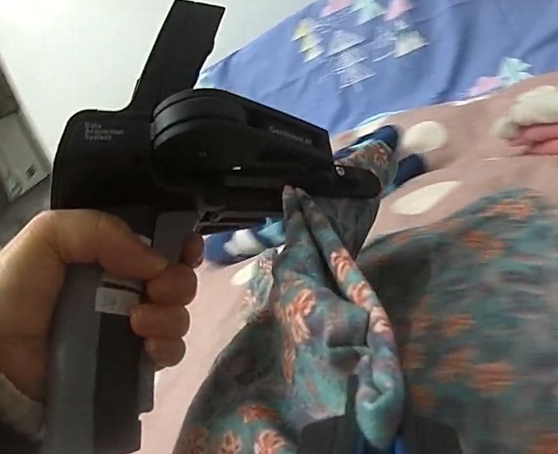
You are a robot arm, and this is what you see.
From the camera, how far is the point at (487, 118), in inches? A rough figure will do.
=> 26 in.
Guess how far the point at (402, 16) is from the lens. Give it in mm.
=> 1062 mm.
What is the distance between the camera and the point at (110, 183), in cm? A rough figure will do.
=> 17 cm.
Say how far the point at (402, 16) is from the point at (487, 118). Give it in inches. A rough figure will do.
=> 22 in.
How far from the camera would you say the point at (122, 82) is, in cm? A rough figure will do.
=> 172 cm.
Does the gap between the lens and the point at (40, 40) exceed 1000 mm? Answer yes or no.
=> Yes.
